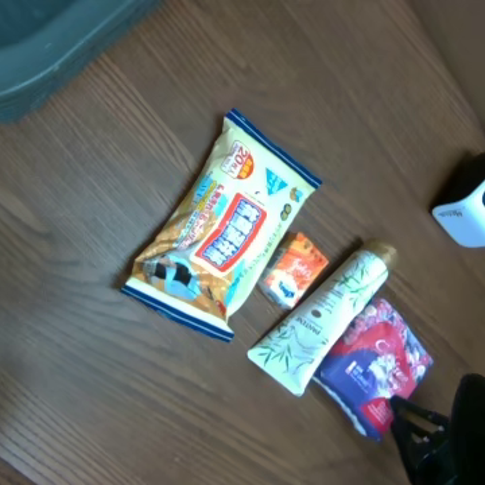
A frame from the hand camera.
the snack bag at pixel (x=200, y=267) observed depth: 18.2 in
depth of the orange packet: 19.6 in
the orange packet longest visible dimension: 3.1 in
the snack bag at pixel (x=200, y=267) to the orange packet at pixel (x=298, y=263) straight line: 4.6 in
